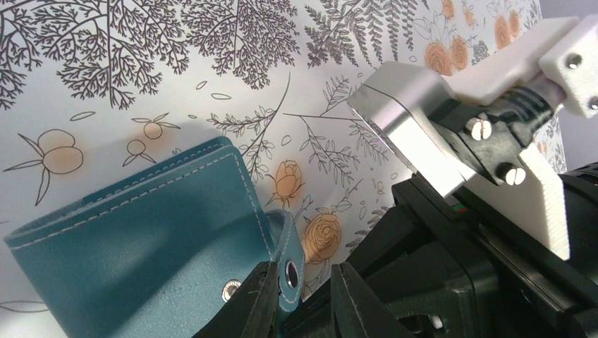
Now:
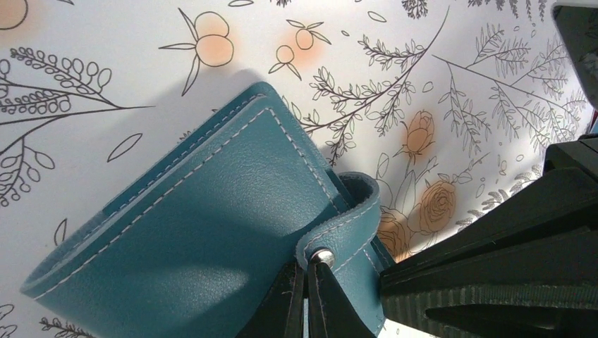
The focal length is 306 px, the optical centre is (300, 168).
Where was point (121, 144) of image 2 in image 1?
out of view
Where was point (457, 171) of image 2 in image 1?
[334, 202]
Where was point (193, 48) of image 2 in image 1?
[40, 163]
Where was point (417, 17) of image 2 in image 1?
[260, 87]
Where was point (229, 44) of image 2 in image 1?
[77, 151]
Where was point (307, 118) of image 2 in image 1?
hidden
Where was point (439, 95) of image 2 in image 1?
[299, 144]
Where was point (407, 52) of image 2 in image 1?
[258, 117]
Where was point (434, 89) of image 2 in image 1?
[292, 141]
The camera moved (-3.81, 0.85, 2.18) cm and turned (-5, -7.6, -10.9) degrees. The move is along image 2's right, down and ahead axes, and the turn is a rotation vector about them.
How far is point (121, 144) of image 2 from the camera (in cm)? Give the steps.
Same point in image 1: out of view, so can't triangulate
Depth by eye ≈ 8.1 cm
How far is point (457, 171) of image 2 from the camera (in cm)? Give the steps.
Same point in image 1: (334, 202)
Lens distortion: small
Corrected for the turn = (334, 202) rotated by (5, 7.6, 10.9) degrees = (371, 186)
Parallax in x = 371 - 457 = -86 px
Pixels from centre = 371 - 300 = 71 px
Depth = (focal length * move right - pixels from centre * move ahead) / parallax = (306 * (-3.81) - 71 * 2.18) / (-86) = (-1165.86 - 154.78) / (-86) = -1320.64 / (-86) = 15.4 cm
